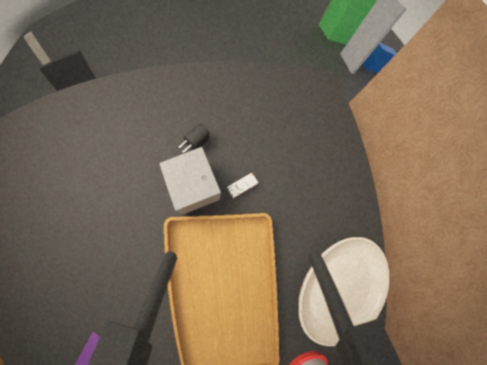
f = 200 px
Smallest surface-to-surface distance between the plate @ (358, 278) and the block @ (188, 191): 8.1 inches
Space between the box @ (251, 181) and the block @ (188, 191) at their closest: 0.8 inches
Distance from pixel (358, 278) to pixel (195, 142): 17.2 inches
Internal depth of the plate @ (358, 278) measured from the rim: 1.2 inches
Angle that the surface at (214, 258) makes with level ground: 0 deg
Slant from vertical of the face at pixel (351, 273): 90 deg
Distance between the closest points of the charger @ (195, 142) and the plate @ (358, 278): 11.7 inches
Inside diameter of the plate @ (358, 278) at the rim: 9.0 inches
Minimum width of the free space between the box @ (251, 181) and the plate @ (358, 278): 7.0 inches
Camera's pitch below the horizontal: 73 deg
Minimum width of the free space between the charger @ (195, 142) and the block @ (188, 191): 0.8 inches
